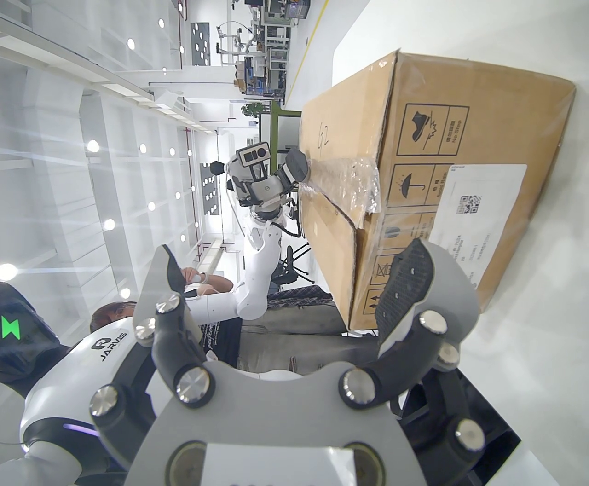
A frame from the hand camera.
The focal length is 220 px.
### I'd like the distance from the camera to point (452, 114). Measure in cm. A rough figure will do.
14 cm

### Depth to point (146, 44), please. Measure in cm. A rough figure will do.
501 cm

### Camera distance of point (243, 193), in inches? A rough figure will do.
15 in

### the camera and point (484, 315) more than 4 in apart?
Yes

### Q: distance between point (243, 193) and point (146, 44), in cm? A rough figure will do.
729 cm

